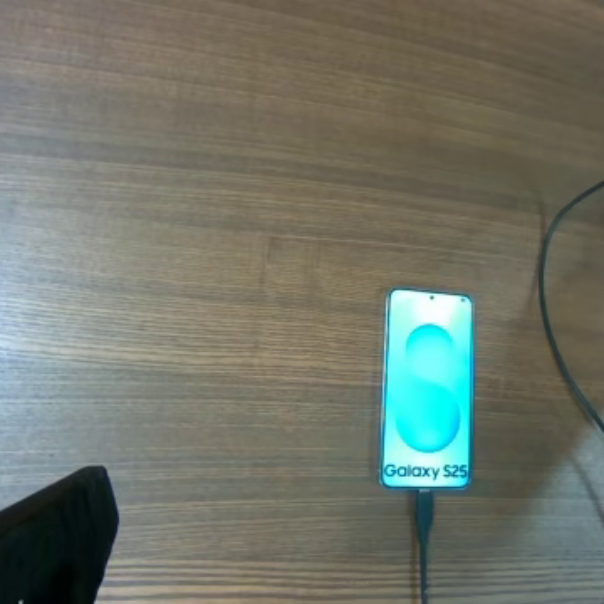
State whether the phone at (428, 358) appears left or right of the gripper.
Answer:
To line up with the phone at (428, 358), the gripper must shift right.
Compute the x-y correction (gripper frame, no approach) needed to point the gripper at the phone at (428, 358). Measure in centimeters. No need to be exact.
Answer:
The sideways and vertical offset from the gripper's axis to the phone at (428, 358) is 3 centimeters right and 15 centimeters down.
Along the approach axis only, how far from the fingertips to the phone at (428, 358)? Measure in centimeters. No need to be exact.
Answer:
Projected onto the approach axis, the distance from the fingertips to the phone at (428, 358) comes to 28 centimeters.
